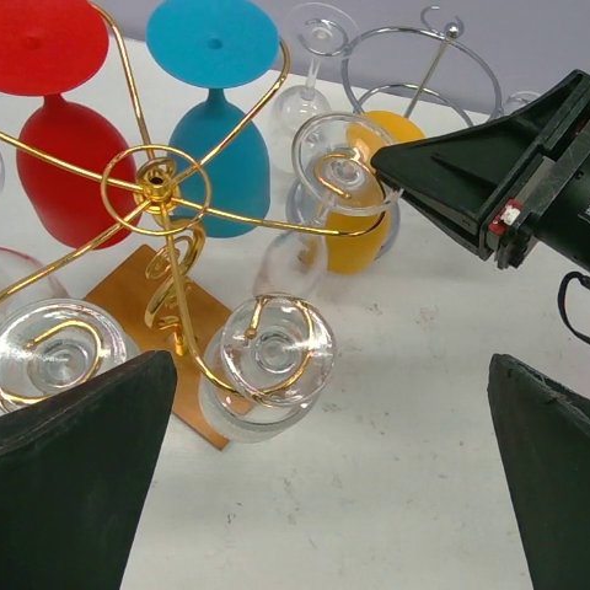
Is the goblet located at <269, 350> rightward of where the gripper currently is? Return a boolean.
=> False
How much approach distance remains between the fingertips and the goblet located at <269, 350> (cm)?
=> Approx. 6.1 centimetres.
